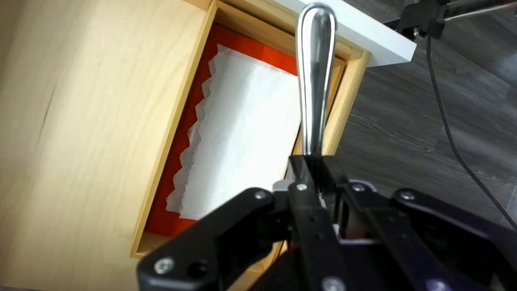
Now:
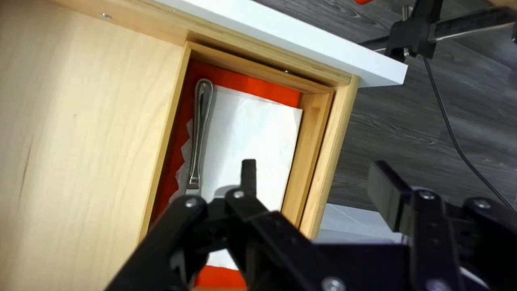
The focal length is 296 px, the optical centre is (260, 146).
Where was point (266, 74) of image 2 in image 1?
[283, 41]
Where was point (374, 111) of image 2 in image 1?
[374, 113]
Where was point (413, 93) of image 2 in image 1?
[414, 100]
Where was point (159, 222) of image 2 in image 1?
on the gripper
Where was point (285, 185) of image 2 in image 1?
[290, 153]
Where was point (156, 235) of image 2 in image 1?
on the gripper
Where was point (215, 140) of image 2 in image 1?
[228, 103]
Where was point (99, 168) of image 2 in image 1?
[117, 117]
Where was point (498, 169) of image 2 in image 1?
[490, 182]
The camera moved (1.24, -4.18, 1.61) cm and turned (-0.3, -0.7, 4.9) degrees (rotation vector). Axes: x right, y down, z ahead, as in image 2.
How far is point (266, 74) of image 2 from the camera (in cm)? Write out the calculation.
In image 1: (283, 41)
Lens distortion: small
With the camera's turn undone = (283, 41) rotated by (0.3, 0.7, -4.9) degrees = (278, 37)
Disparity in y = 37 - 74 = -37 px
Pixels from centre = 37 - 146 = -109 px
Depth = (focal length × move down - pixels from centre × move ahead) / disparity = (296 × (-4.18) - (-109) × 1.61) / (-37) = (-1237.28 - (-175.49)) / (-37) = -1061.79 / (-37) = 28.7 cm
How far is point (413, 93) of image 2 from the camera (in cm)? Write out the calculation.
In image 1: (414, 100)
Lens distortion: small
With the camera's turn undone = (414, 100) rotated by (0.3, 0.7, -4.9) degrees = (414, 85)
Disparity in y = 85 - 93 = -8 px, too small to triangulate
Depth by eye ≈ 133.3 cm
